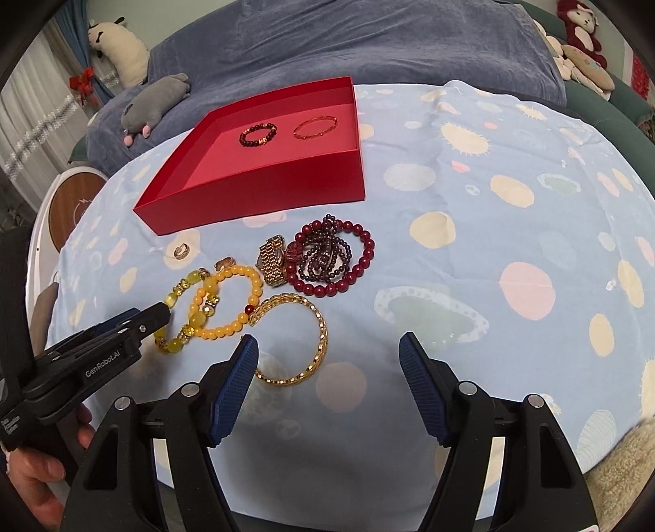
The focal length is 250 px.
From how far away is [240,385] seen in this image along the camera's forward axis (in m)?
0.090

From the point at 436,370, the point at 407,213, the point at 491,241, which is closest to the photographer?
the point at 436,370

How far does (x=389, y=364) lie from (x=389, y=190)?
0.144 meters

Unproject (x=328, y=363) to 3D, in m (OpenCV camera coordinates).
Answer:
(0.000, 0.052, 0.143)

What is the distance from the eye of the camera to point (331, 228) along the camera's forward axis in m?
0.183

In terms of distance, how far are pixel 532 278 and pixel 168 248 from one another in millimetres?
332

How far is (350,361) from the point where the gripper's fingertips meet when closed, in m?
0.021

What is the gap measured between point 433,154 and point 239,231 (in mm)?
205

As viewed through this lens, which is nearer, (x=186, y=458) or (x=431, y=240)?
(x=186, y=458)

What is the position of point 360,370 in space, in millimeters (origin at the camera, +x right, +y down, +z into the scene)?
(18, 54, 137)

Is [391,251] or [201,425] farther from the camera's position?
[391,251]

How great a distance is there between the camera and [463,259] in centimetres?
15.9

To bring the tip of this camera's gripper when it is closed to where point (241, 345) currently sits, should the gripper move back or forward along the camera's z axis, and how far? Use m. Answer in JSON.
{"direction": "back", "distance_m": 0.027}

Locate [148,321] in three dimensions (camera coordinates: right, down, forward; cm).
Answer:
(-13.1, 3.3, 14.9)

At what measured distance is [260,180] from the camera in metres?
0.187

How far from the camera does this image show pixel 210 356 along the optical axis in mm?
159

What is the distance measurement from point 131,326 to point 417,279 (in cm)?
19.5

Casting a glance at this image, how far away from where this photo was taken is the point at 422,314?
0.146 m

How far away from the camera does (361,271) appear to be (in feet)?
0.550

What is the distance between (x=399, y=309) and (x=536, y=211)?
0.162 meters

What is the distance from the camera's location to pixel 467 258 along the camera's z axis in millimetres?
159

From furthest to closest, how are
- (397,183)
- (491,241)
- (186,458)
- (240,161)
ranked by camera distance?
1. (240,161)
2. (397,183)
3. (491,241)
4. (186,458)

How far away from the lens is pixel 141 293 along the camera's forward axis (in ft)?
0.682

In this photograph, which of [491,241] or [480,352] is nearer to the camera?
[480,352]

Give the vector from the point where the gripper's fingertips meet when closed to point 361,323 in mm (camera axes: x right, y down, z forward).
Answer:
(19, -8, 23)

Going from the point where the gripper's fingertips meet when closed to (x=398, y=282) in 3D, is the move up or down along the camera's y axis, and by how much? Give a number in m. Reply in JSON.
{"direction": "up", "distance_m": 0.032}

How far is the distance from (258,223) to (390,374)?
163mm
